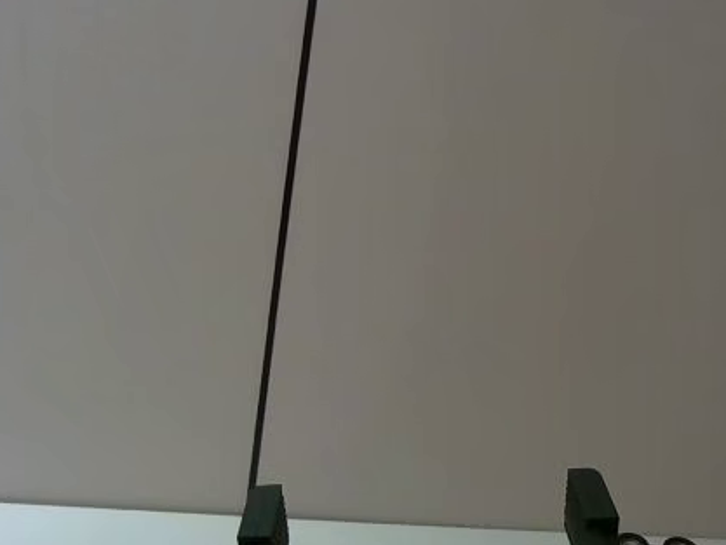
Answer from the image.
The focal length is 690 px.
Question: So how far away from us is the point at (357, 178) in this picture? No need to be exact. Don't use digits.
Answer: Thirty-five centimetres.

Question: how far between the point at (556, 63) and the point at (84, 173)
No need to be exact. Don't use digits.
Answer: Twenty-three centimetres.

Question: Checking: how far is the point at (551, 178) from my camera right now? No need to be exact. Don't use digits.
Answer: Thirty-five centimetres.

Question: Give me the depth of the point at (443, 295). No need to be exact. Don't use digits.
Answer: Thirty-seven centimetres.

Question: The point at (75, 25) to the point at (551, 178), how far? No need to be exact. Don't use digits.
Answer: Twenty-four centimetres.

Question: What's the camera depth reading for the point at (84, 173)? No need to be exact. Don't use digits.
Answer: Thirty-four centimetres.

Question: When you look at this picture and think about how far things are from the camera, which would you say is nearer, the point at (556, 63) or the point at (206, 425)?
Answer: The point at (556, 63).

